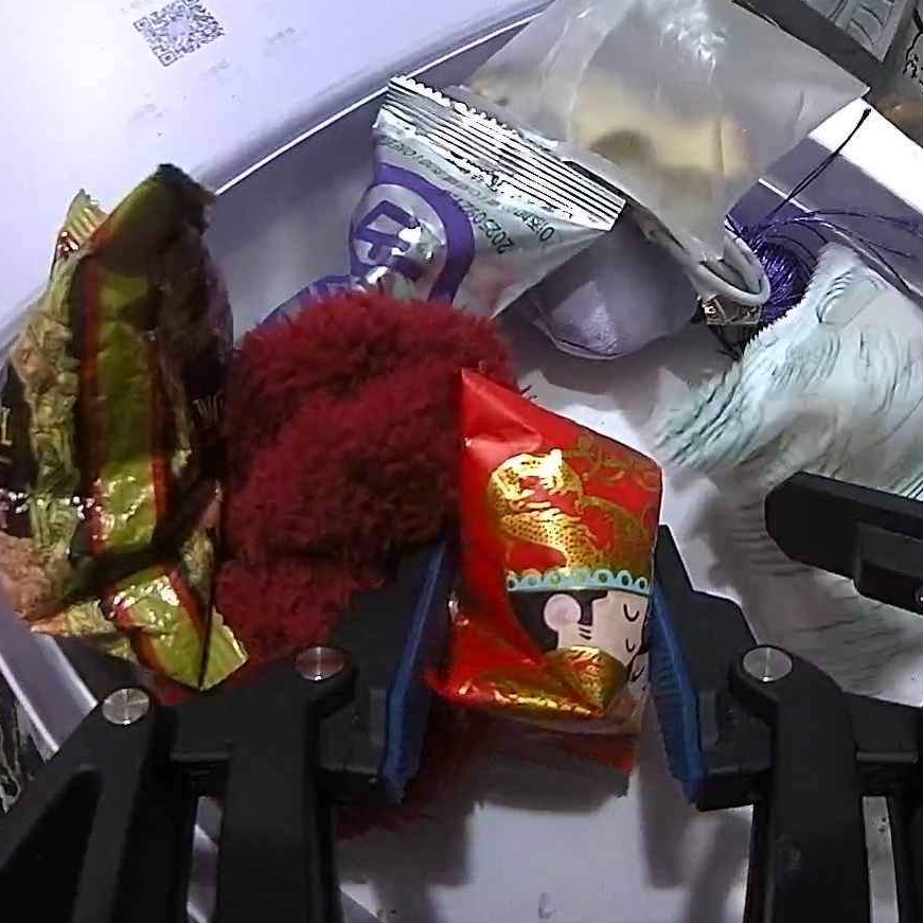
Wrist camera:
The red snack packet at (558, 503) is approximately 3.0 cm in width.
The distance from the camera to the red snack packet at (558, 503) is 9.5 cm.
